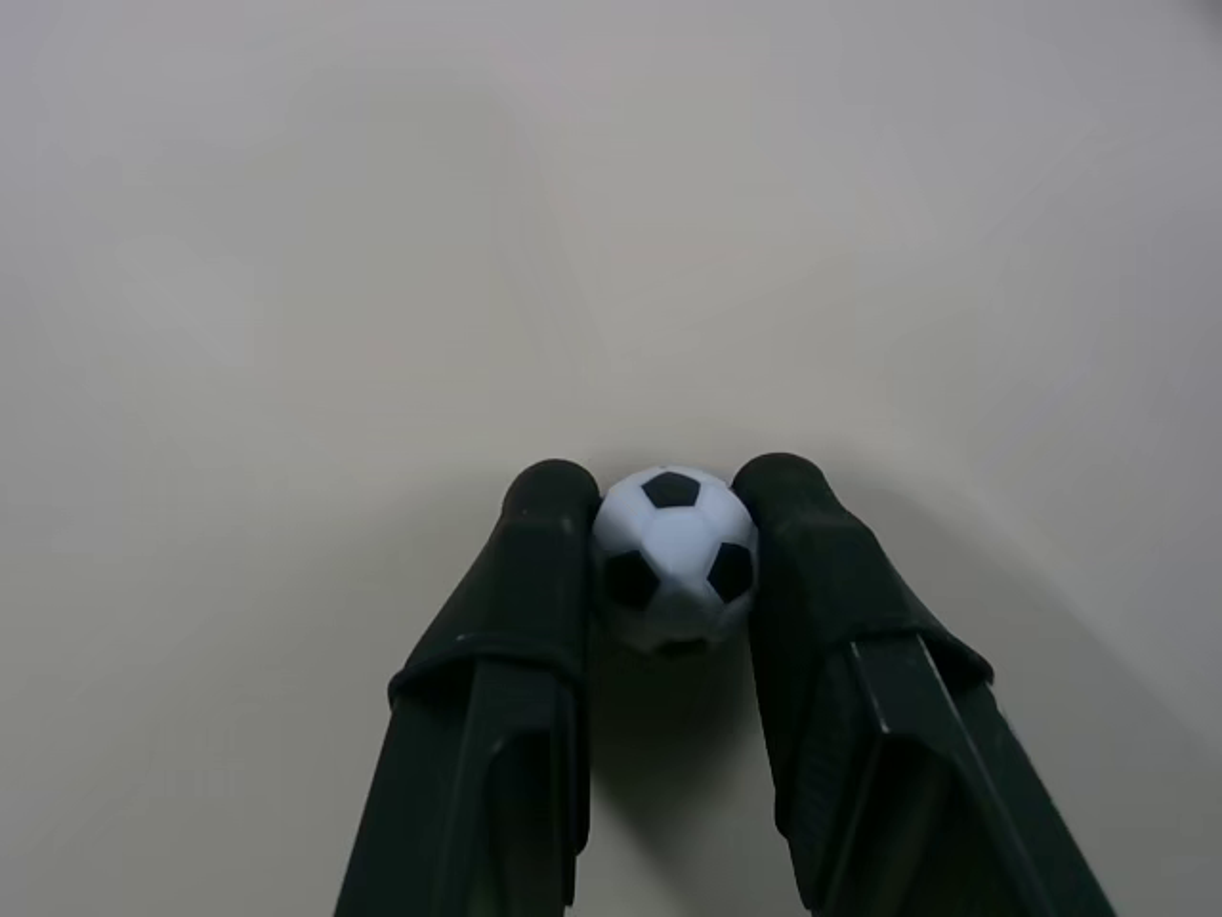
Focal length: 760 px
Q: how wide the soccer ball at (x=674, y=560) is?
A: 1.7 centimetres
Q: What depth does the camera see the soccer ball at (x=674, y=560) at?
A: 7.7 centimetres
